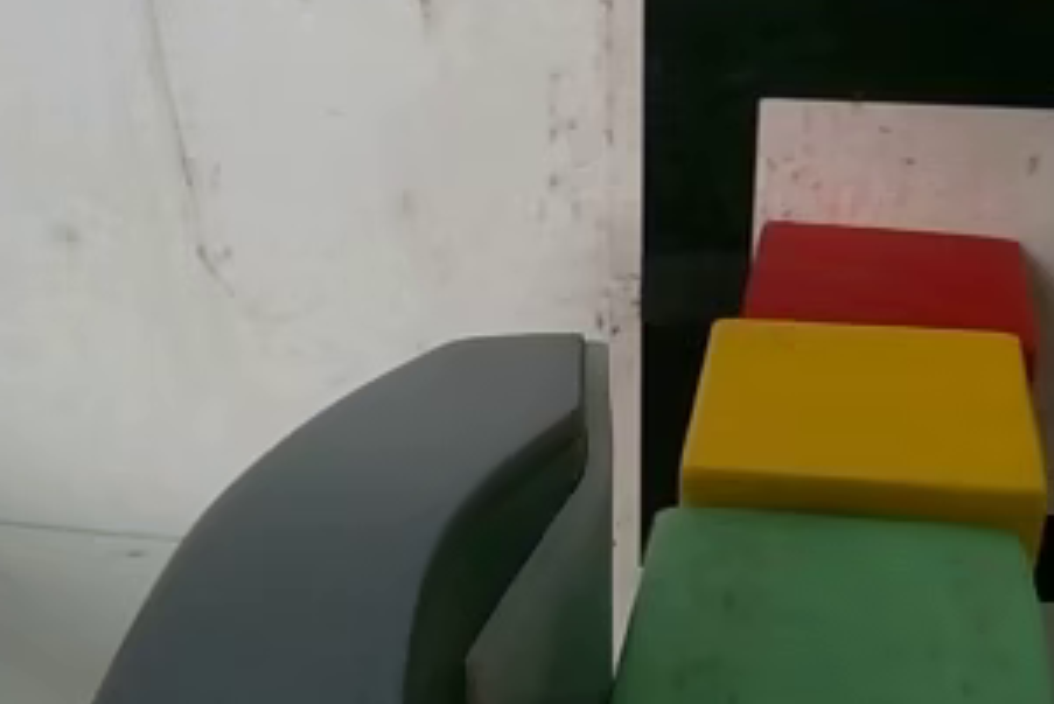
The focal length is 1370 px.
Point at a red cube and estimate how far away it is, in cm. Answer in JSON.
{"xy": [824, 274], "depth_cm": 20.0}
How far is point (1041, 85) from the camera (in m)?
0.20
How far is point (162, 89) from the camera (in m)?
0.22
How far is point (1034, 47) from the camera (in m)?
0.20
